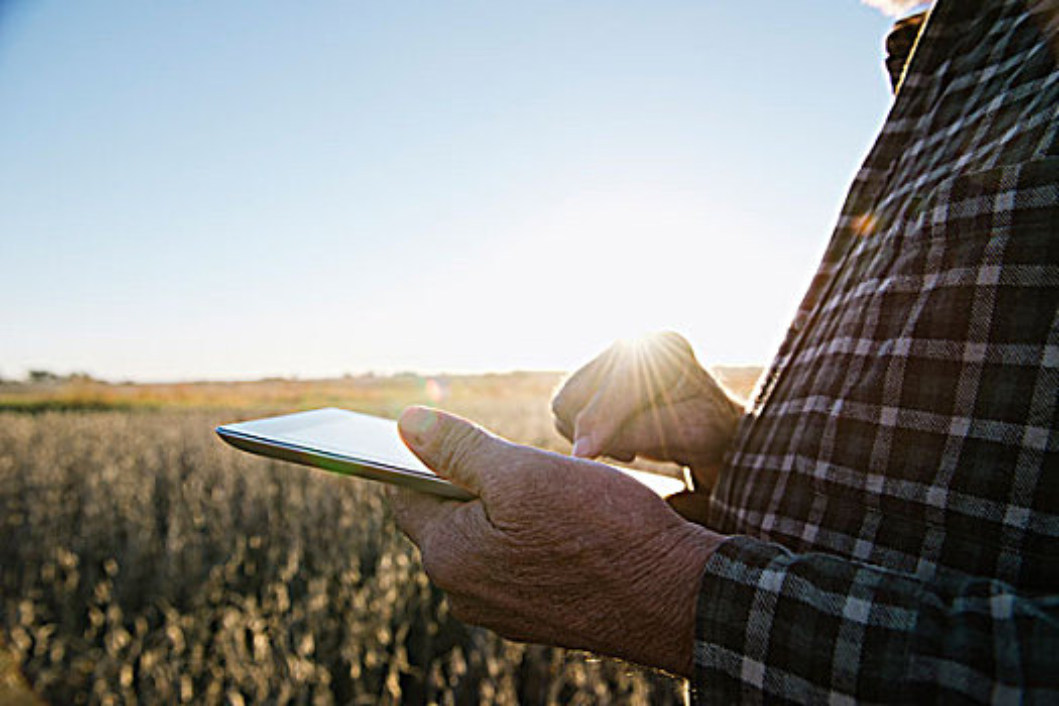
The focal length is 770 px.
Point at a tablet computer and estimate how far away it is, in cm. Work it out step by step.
Location: (366, 448)
Edges: (220, 428), (684, 489)
Size in pixels = sqrt((684 - 220)^2 + (489 - 428)^2) = 468 px
Real size ≈ 20.5 cm
Depth = focal length * real size / size in pixels = 770 * 20.5 / 468 = 33.7 cm
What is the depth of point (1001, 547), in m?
0.26
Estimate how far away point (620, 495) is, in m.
0.29
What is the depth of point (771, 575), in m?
0.24
